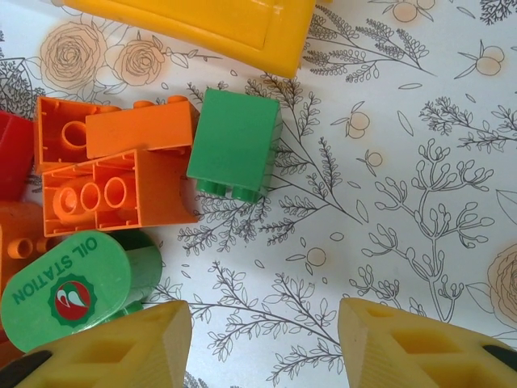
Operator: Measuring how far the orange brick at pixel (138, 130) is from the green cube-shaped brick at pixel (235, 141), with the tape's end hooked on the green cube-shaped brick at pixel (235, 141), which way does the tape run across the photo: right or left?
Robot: left
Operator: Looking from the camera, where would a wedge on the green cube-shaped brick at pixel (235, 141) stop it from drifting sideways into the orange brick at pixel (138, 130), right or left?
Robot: left
